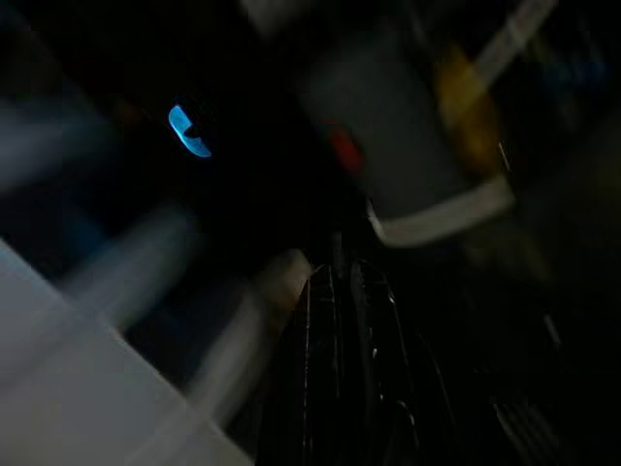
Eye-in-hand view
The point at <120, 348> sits twenty-five centimetres from the camera.
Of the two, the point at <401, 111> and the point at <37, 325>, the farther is the point at <401, 111>.
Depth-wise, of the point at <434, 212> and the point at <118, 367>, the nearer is the point at <118, 367>.
